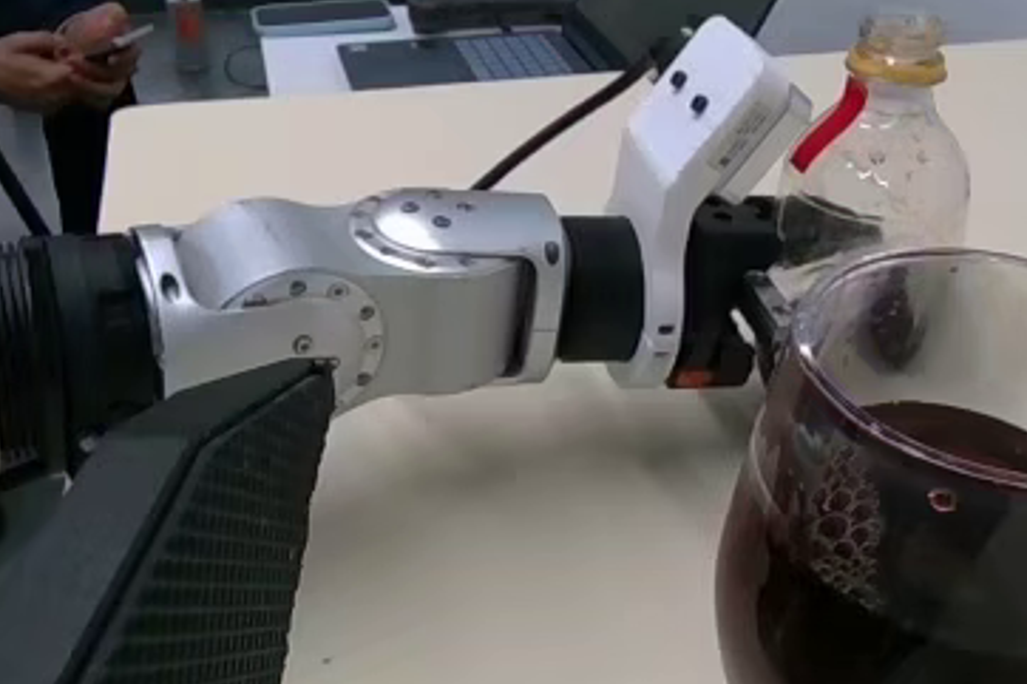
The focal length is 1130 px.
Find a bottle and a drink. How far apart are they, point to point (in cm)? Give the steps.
Bottle: at (875, 180), depth ≈ 35.8 cm
Drink: at (937, 648), depth ≈ 15.4 cm
Gap in the image plane ≈ 9.4 cm
Depth gap = 35.8 - 15.4 = 20.4 cm
Total distance = √(gap in the image plane² + depth gap²) = √(9.4² + 20.4²) = 22.5 cm
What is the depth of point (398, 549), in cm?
34.5
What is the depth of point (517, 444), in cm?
39.2
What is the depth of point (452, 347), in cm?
34.4
